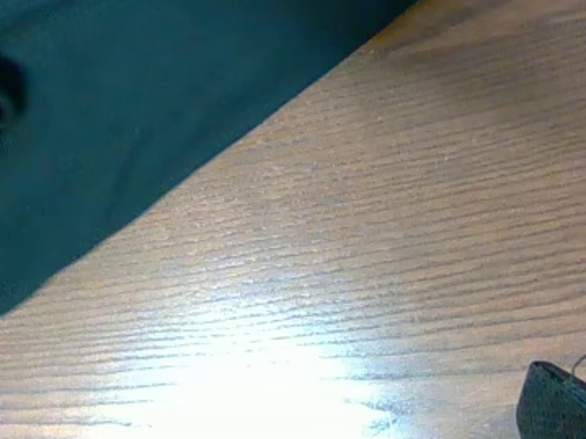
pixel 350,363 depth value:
27.7 centimeters
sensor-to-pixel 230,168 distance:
28.4 centimeters
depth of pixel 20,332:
30.1 centimeters
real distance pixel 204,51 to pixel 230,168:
6.6 centimeters
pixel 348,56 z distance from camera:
27.5 centimeters
